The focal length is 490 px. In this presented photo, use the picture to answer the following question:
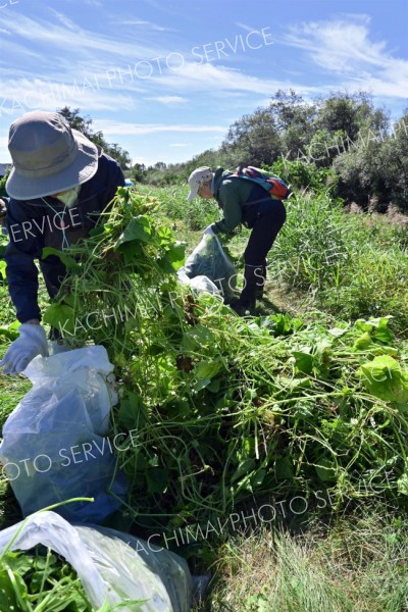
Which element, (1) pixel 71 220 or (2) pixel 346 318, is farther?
(2) pixel 346 318

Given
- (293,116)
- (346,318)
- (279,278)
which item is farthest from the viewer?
(293,116)

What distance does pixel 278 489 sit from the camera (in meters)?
1.88

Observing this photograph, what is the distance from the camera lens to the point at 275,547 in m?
1.69

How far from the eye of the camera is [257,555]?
1.67 metres

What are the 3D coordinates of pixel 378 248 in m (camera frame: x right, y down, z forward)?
(1.64, -0.54, 4.59)

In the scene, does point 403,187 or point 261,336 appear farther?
point 403,187

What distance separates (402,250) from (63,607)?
452 cm

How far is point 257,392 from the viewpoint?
201cm

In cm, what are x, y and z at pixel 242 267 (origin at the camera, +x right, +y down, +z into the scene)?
(38, -38, 481)

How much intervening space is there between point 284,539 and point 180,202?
754 cm

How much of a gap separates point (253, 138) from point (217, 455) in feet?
38.9

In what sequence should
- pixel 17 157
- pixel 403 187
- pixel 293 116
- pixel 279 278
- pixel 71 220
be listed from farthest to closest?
pixel 293 116, pixel 403 187, pixel 279 278, pixel 71 220, pixel 17 157

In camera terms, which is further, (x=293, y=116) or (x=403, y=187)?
(x=293, y=116)

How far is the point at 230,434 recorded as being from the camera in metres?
1.99

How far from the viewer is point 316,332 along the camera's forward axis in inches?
90.0

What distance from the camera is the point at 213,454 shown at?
6.48 ft

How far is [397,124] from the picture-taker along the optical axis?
8.21m

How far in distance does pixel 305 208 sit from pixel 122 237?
151 inches

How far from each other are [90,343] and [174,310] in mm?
347

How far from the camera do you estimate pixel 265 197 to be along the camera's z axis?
3.82 meters

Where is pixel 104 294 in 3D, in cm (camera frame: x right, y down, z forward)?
(-35, -4, 172)

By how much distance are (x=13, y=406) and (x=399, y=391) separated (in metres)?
1.71
